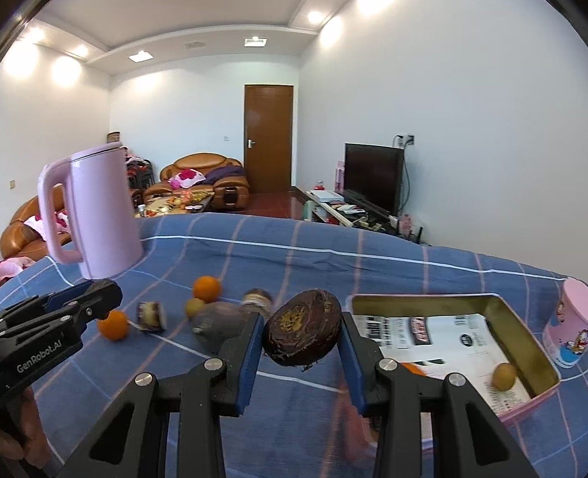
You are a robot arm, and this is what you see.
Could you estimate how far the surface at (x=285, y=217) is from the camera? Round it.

3.1 meters

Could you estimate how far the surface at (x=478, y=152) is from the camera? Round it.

0.9 meters

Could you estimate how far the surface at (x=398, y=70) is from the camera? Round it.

1.3 meters

